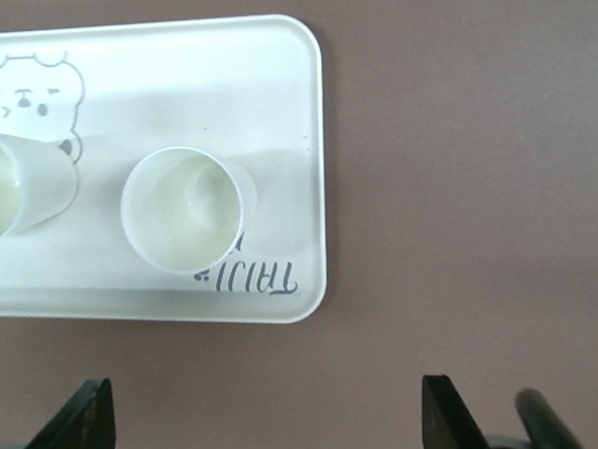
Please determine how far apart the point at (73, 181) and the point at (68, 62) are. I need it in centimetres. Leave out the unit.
9.2
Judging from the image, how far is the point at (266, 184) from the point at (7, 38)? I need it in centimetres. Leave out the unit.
23.7
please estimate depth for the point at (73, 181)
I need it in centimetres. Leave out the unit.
40.5
